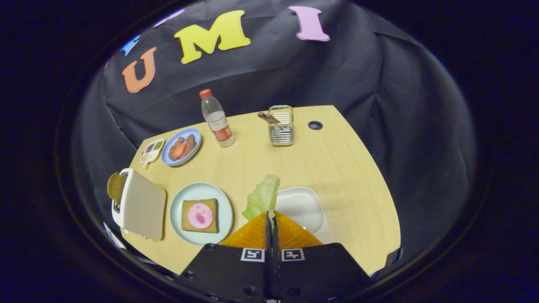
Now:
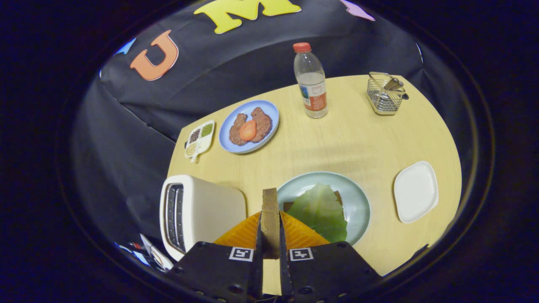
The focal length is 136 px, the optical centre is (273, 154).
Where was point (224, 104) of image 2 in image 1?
[177, 125]
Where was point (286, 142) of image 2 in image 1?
[198, 162]
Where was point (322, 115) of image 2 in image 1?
[228, 145]
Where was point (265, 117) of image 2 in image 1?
[192, 142]
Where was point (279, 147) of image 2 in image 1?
[193, 165]
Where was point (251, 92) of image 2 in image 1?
[197, 119]
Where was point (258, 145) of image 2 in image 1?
[181, 161]
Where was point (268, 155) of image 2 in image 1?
[185, 170]
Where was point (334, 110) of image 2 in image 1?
[239, 141]
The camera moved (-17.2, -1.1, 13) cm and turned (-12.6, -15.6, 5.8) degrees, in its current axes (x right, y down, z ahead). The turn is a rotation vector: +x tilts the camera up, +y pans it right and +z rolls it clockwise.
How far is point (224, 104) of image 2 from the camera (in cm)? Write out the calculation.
Match in image 1: (177, 125)
Lens distortion: too large to triangulate
Estimated depth ~ 61.7 cm
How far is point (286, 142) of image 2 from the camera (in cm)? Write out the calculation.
Match in image 1: (198, 162)
Lens distortion: too large to triangulate
Estimated depth ~ 34.6 cm
